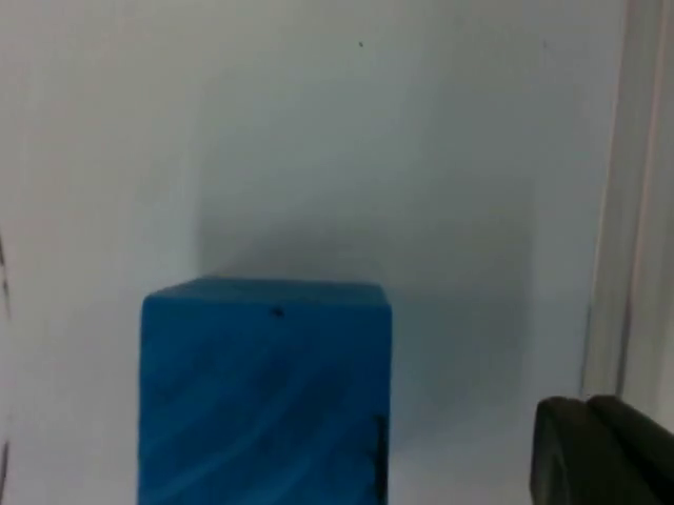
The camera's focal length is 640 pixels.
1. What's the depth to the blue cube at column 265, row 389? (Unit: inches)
About 5.0 in
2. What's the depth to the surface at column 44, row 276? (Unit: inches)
About 7.1 in
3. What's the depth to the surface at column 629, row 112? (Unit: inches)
About 6.9 in
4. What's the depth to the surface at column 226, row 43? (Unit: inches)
About 7.0 in
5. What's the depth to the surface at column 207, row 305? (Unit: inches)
About 5.0 in
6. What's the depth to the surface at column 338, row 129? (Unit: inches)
About 7.0 in
